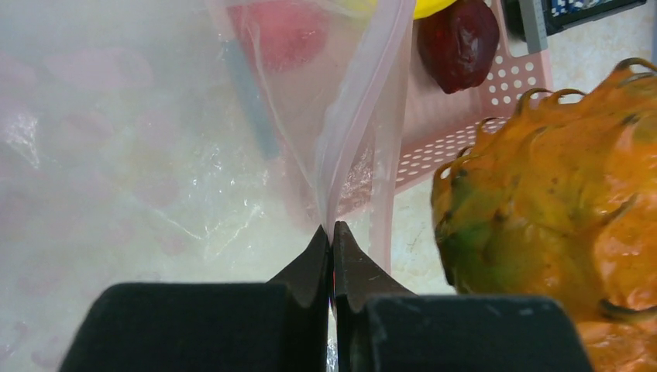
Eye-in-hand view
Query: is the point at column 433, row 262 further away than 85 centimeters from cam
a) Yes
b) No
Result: b) No
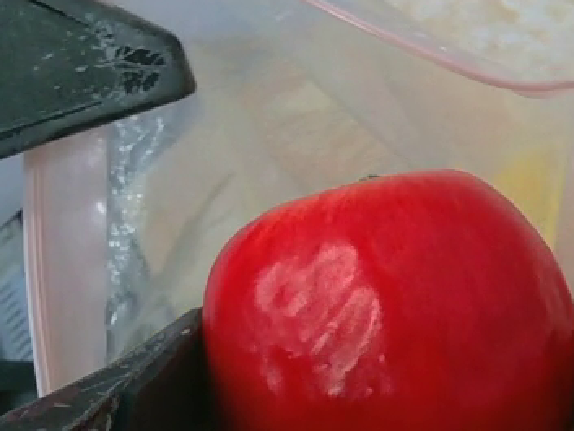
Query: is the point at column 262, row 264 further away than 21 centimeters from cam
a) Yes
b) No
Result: b) No
